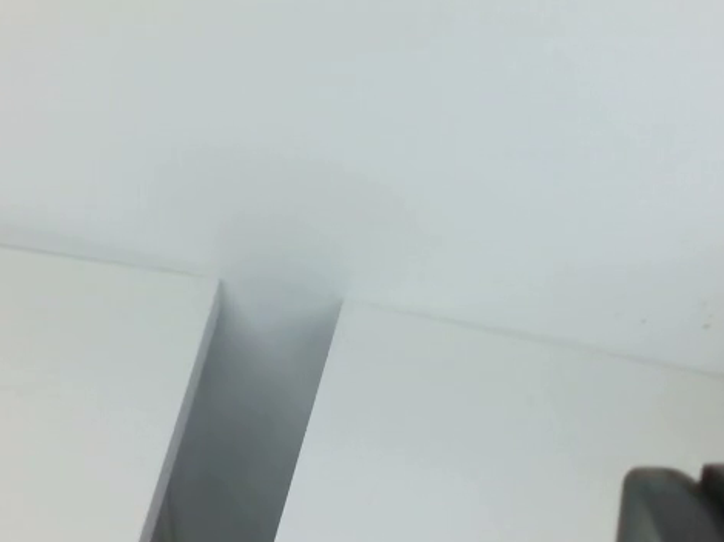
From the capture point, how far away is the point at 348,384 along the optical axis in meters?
0.679

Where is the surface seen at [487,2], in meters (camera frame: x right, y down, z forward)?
(0.071, -0.153, 0.539)

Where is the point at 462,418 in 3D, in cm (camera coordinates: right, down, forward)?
(7.2, 10.5, 66.6)

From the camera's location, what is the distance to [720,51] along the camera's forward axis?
0.540 meters

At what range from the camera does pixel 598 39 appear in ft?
1.788

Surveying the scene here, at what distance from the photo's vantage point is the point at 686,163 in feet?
1.959

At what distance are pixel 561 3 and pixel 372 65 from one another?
0.118 metres

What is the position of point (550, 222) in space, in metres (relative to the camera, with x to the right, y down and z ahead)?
(0.130, -0.033, 0.648)

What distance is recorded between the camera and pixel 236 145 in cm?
64.3

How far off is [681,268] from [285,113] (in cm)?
29.3

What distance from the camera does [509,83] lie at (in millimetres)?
574

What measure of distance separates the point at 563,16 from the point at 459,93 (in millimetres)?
78

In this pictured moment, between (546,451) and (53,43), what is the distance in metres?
0.431

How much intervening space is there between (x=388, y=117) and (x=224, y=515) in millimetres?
568

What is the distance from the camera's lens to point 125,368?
2.208 ft

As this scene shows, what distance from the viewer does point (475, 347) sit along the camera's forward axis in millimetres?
716

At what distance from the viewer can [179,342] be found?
27.39 inches

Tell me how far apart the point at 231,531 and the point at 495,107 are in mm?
635

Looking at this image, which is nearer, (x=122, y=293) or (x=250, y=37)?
(x=250, y=37)
